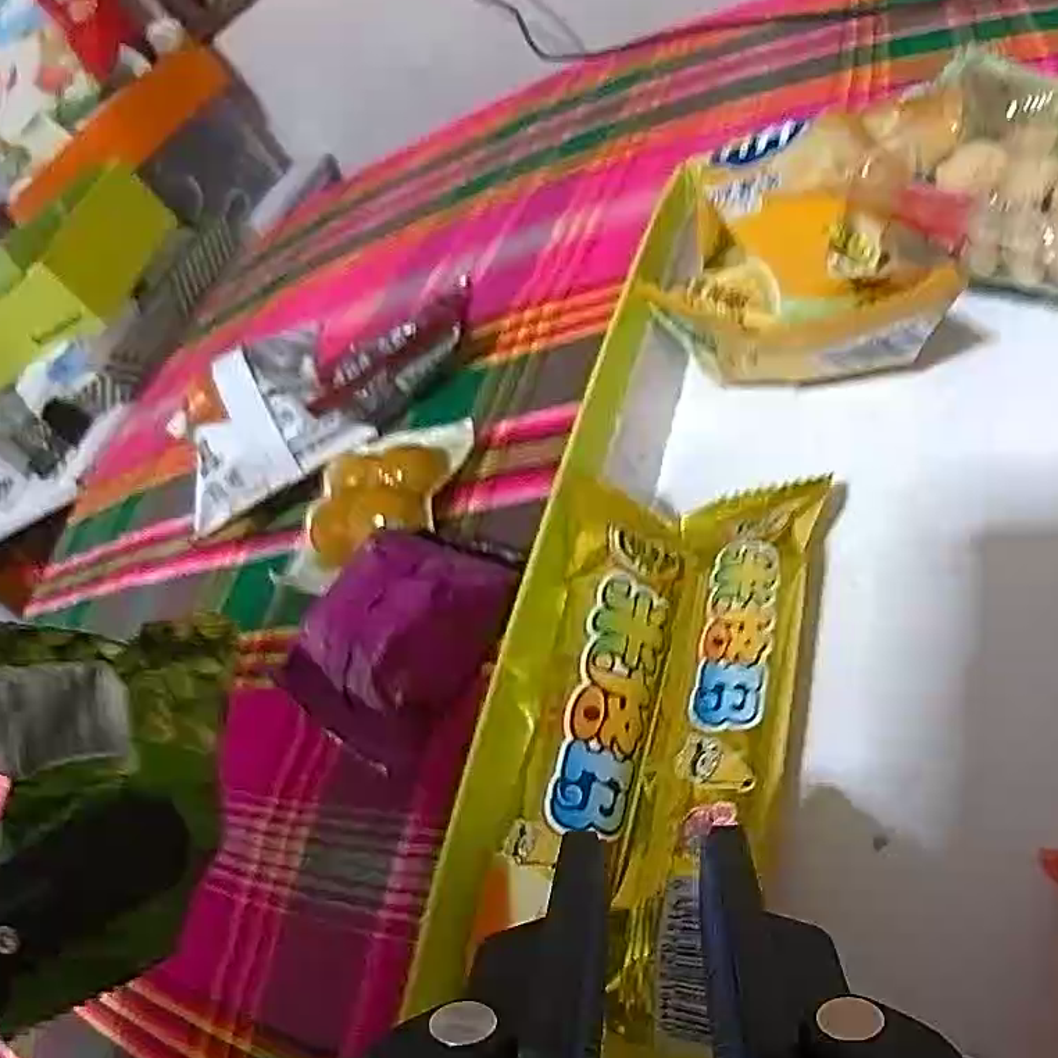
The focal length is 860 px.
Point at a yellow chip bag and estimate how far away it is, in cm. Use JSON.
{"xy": [739, 631], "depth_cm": 16.0}
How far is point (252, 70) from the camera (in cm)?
73.1
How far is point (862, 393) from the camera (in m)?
0.208
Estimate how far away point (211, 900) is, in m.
0.232
